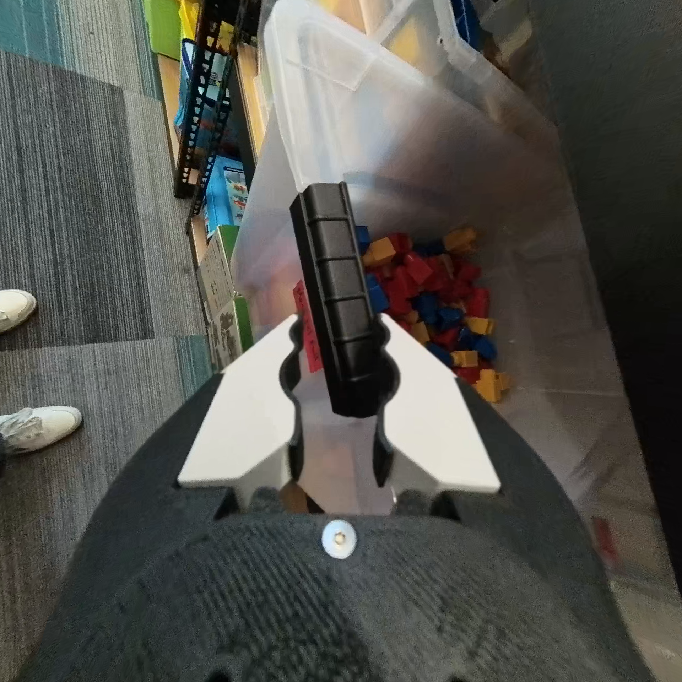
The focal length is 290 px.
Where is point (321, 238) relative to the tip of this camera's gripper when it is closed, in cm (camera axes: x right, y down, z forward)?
(-1.0, -4.1, 0.4)

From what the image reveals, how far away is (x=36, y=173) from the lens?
0.87 m

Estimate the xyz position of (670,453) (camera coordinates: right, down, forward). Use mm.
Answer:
(168, 57, 146)

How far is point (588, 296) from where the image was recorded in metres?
0.48

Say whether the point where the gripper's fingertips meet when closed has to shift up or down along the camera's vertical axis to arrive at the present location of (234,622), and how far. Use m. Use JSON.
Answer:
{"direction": "down", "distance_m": 0.055}

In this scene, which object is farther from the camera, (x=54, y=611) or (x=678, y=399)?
(x=678, y=399)

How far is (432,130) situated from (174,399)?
40.90 inches

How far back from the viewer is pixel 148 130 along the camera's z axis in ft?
3.49

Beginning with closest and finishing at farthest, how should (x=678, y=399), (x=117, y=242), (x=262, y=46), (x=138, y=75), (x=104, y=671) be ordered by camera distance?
(x=104, y=671) < (x=678, y=399) < (x=262, y=46) < (x=117, y=242) < (x=138, y=75)

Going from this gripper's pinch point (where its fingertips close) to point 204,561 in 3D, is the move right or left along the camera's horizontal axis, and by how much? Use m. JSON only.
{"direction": "left", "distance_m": 0.022}

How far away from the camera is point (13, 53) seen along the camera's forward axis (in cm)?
88.3

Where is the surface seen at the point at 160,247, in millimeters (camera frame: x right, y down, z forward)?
(-650, -338, 1029)

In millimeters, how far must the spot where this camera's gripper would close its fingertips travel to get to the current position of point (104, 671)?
133

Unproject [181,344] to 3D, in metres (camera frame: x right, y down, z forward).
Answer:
(-0.568, 0.011, 1.017)

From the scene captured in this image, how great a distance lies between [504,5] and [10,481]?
158.0 cm

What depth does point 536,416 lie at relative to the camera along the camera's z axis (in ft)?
1.48

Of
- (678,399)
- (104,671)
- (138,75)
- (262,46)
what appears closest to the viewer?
(104,671)

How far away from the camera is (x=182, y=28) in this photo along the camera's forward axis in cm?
92.2

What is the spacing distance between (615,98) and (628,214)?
5.9cm

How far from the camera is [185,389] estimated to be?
100.3 centimetres

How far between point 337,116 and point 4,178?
115.4 cm

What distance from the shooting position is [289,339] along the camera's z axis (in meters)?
0.11

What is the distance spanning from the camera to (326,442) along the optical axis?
232mm

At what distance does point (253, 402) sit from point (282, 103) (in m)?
0.18

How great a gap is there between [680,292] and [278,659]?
20.9 cm

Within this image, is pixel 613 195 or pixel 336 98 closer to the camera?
pixel 613 195

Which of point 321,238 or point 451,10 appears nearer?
point 321,238
